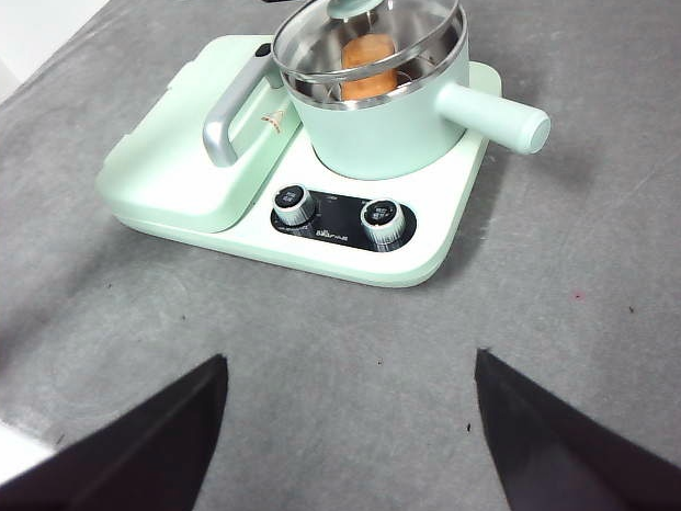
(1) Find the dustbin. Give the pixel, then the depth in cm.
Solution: not in this picture
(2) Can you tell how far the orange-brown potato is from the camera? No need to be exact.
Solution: 37 centimeters
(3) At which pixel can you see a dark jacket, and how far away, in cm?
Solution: no dark jacket in this image
